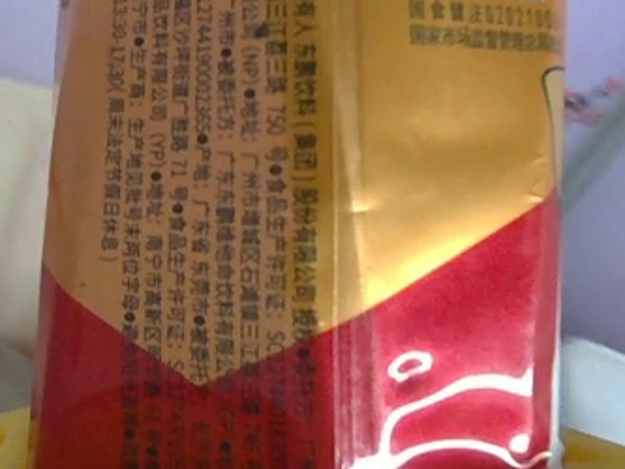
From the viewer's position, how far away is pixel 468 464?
6.5 cm

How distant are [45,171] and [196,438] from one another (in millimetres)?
327

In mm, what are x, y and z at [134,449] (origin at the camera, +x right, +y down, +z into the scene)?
(-15, 18, 64)

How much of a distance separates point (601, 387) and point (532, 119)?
0.673 metres

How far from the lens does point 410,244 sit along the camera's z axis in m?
0.064

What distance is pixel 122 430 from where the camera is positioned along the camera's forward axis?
0.211 ft

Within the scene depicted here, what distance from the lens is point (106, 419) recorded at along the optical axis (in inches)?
2.56

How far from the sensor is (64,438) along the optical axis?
67 millimetres

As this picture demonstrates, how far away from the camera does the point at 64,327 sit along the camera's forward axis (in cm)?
6.7

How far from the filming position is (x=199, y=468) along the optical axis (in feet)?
0.206

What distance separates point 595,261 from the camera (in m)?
0.879

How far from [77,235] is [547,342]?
4.4 centimetres

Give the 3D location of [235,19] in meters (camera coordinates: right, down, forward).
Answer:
(-0.007, -0.019, 0.063)

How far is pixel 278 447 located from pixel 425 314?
0.016 meters

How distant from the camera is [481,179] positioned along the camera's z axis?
0.066m

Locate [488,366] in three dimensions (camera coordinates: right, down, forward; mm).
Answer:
(15, 11, 66)

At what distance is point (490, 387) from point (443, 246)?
0.042ft
